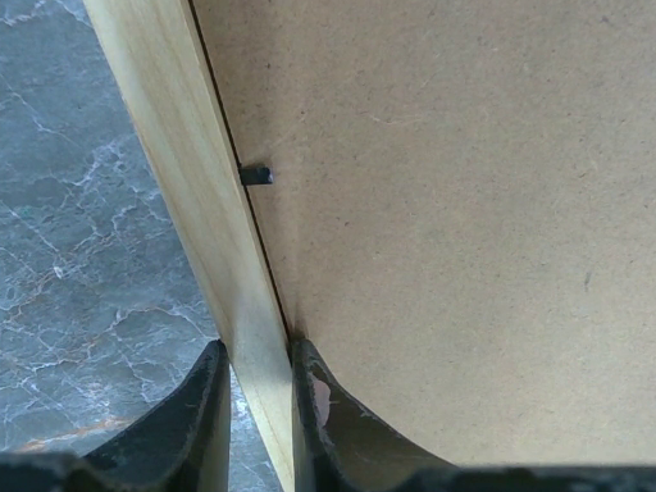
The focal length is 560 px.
Give me the side offset to the brown board at column 525, row 135, measured from the fingertips.
right: 57 millimeters
Give me the side offset to the wood strip at column 137, row 4, measured from the fingertips.
left: 20 millimeters
How far forward is the brown board at column 525, row 135, measured from the fingertips along where the gripper points?
about 19 millimeters
Guess how far the wood strip at column 137, row 4 is from the lens.
about 92 millimeters
